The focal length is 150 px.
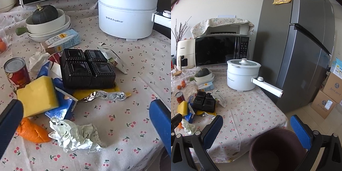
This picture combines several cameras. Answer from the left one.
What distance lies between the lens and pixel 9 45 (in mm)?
505

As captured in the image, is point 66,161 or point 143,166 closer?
point 66,161

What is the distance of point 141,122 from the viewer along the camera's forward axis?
27.2 centimetres

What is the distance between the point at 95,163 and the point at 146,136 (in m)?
0.104

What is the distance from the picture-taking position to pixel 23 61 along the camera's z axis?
0.303 metres

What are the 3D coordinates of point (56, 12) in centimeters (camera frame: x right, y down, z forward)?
(-10.6, -26.3, 49.0)

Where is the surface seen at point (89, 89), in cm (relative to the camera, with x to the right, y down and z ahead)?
(0.9, 0.8, 30.9)

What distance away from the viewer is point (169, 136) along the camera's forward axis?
81 mm

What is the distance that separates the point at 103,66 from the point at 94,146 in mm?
167

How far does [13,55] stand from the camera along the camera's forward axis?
1.507 feet

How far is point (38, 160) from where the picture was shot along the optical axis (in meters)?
0.239

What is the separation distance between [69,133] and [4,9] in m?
0.609

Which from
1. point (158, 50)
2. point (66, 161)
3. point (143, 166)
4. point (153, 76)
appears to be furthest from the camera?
point (158, 50)

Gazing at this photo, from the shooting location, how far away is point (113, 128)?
27.4cm

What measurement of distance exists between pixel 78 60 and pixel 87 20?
363 mm

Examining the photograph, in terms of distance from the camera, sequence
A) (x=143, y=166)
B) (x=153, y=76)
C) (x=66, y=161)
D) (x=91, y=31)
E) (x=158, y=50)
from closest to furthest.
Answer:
(x=66, y=161) < (x=143, y=166) < (x=153, y=76) < (x=158, y=50) < (x=91, y=31)

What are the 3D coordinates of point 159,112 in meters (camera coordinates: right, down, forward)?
(0.052, 0.021, 0.097)

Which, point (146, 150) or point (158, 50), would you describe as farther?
point (158, 50)

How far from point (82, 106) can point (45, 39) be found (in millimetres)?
282

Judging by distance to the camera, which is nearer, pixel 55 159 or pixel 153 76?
pixel 55 159

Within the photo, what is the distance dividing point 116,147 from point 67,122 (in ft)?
0.332

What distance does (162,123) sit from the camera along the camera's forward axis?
0.303 ft

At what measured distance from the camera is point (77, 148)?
25.0 centimetres
